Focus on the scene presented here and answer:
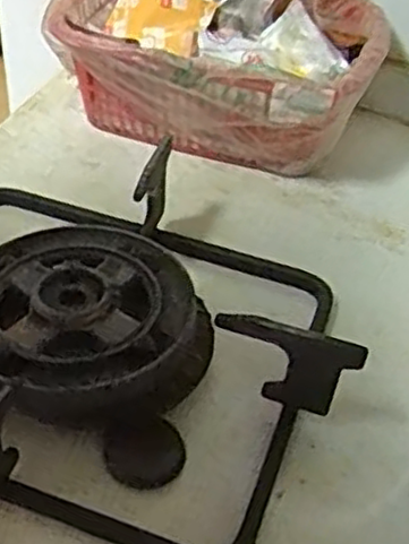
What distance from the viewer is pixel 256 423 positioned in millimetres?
393

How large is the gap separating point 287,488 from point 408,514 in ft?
0.18

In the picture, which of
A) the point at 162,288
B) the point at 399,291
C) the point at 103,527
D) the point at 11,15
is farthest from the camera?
the point at 11,15

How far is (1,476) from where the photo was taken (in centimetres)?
34.6

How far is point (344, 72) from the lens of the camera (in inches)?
20.09

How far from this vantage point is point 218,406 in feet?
1.32

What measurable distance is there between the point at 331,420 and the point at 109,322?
4.86 inches

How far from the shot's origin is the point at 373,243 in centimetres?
49.9

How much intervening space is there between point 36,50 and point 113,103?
236mm

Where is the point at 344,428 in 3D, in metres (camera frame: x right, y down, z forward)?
(0.071, 0.080, 0.400)

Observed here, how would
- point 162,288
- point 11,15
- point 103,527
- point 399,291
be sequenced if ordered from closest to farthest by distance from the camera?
1. point 103,527
2. point 162,288
3. point 399,291
4. point 11,15

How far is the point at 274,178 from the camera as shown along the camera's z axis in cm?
55.4

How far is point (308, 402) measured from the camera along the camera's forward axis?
1.282ft

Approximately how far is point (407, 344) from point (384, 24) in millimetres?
233

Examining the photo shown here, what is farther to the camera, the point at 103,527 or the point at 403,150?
the point at 403,150

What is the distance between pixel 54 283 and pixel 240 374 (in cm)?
10.8

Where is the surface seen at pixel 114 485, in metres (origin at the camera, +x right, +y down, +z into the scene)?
(-0.043, 0.102, 0.367)

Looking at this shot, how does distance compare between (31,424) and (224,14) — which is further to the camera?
(224,14)

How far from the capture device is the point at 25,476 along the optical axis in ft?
1.18

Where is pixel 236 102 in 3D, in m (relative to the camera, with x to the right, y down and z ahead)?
(0.019, -0.105, 0.496)

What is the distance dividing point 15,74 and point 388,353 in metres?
0.50

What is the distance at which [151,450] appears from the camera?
368 millimetres

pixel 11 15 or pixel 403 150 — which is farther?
pixel 11 15
